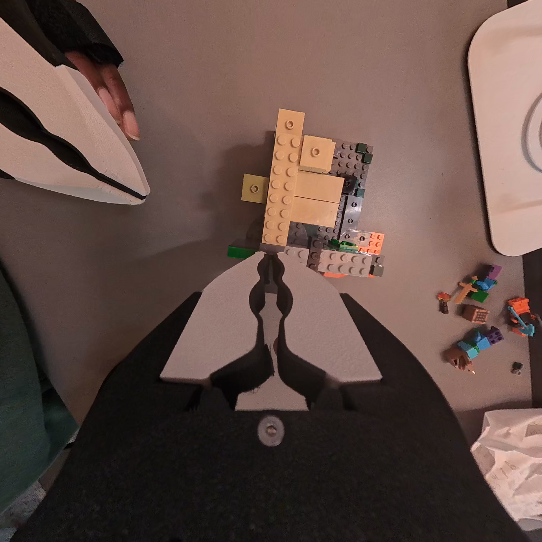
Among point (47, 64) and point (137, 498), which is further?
point (47, 64)

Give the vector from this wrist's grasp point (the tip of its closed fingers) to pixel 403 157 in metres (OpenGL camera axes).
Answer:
(0.132, 0.105, -0.082)

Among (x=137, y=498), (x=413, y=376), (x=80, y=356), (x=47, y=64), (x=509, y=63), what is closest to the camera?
(x=137, y=498)

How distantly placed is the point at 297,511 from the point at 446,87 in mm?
318

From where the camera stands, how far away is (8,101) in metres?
0.104

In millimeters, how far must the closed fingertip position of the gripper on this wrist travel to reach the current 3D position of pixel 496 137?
263

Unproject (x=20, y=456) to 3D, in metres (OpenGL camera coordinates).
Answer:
(-0.261, -0.193, -0.237)

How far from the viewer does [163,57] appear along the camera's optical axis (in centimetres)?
19.9

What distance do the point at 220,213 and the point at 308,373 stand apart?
19.8 cm

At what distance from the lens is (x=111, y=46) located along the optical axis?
0.117m

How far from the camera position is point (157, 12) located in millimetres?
192

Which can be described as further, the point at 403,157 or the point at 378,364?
the point at 403,157

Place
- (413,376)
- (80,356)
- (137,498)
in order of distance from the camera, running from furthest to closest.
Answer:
(80,356) > (413,376) > (137,498)

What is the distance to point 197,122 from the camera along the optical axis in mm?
212

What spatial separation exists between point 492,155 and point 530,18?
110mm

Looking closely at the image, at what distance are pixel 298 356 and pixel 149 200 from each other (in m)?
0.226

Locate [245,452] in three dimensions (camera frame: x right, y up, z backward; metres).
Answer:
(-0.005, -0.037, -0.046)

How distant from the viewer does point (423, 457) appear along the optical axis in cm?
4.6

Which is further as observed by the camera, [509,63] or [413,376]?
[509,63]

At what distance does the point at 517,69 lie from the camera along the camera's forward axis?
20.8 centimetres

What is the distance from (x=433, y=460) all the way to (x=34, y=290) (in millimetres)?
347

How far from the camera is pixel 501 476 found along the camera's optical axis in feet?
0.936

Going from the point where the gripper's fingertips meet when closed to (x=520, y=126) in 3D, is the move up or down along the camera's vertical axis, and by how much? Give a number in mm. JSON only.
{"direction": "up", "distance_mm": 131}

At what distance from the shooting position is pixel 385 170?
22.9 centimetres

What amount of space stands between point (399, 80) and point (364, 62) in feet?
0.121

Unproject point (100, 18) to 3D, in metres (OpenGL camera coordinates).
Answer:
(-0.144, 0.212, -0.191)

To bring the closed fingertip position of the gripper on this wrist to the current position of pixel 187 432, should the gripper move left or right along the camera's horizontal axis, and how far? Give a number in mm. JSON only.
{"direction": "left", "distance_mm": 18}
